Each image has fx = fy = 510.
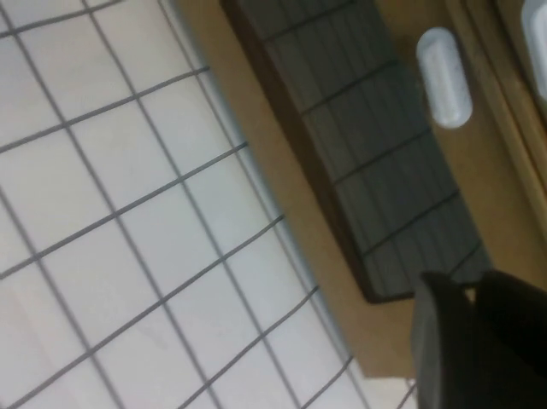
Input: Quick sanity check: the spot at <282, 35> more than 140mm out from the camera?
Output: yes
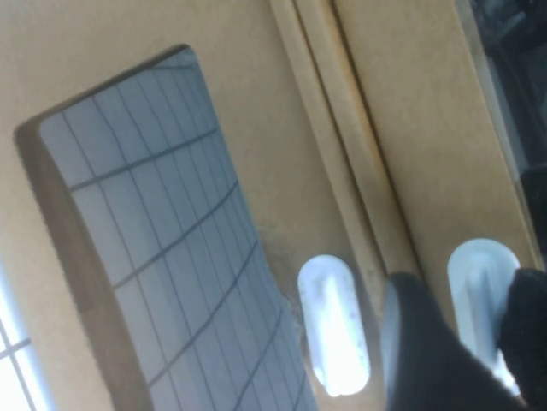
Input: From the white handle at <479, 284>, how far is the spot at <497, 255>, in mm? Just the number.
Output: 8
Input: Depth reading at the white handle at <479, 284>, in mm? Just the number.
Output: 124
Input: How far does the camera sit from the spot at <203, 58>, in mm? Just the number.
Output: 141
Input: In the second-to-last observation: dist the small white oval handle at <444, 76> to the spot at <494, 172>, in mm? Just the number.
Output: 43
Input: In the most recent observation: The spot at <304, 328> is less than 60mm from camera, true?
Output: no
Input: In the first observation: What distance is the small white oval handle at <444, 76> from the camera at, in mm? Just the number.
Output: 206
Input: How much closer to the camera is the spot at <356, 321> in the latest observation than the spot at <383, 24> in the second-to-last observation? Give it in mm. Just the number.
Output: 78
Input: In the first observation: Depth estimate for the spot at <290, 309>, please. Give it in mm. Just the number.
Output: 298
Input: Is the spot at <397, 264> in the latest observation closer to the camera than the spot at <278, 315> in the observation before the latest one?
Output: yes
